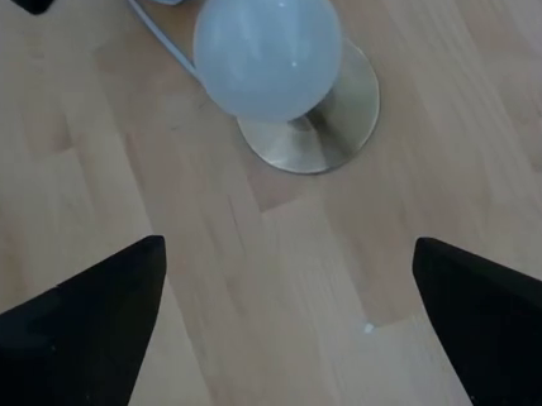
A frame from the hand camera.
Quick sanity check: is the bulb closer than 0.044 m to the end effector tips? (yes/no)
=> No.
